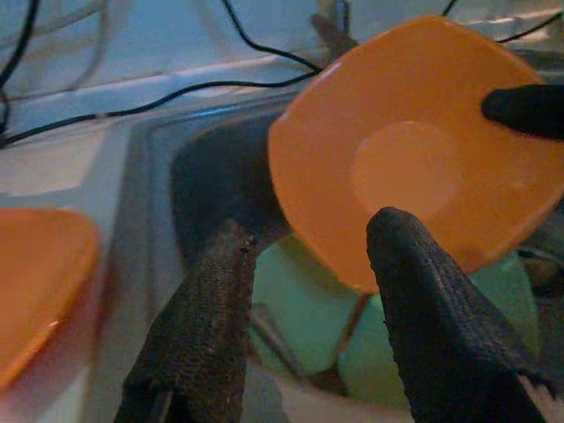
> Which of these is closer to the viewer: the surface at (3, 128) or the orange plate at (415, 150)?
orange plate at (415, 150)
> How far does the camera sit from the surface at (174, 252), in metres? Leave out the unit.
0.200
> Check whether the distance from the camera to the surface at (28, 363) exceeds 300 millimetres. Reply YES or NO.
NO
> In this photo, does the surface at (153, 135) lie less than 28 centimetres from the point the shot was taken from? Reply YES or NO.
NO
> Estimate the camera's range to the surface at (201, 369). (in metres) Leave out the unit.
0.058
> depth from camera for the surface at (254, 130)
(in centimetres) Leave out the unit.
41.0
